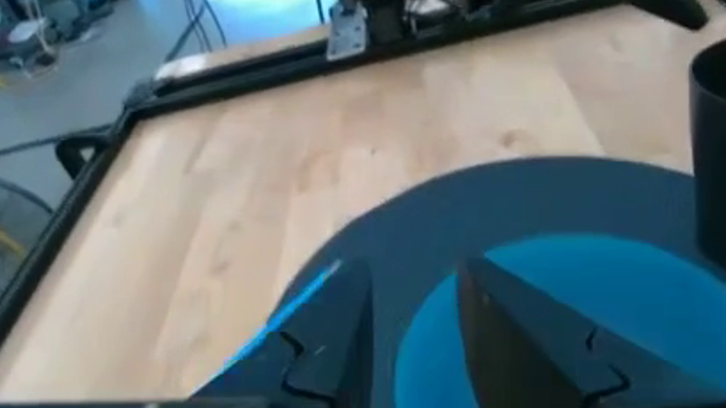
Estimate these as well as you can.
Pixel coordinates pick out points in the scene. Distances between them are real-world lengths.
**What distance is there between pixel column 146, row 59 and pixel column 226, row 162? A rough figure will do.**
322 cm or so.

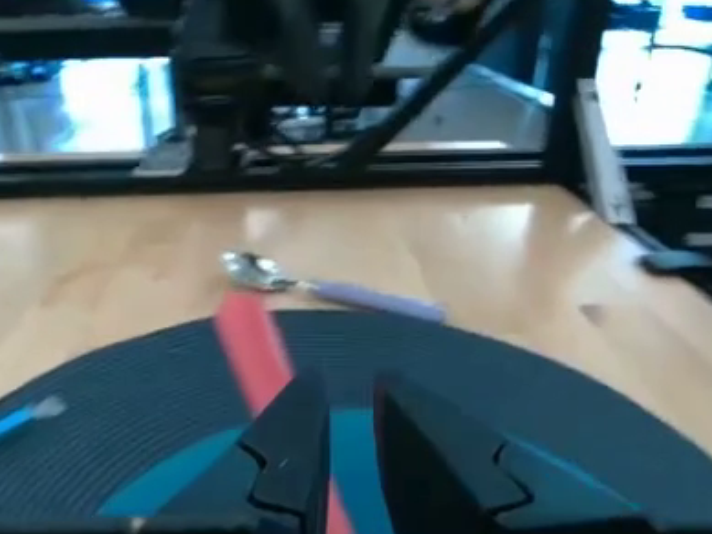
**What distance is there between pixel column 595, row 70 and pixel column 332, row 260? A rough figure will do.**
33 cm or so.

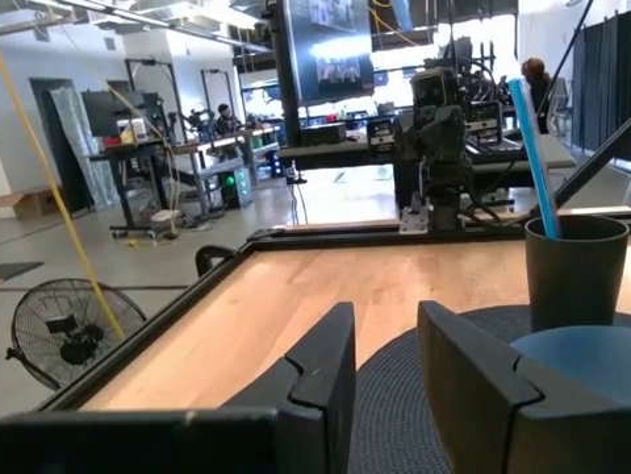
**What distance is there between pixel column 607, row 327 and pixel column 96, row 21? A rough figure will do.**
646 cm or so.

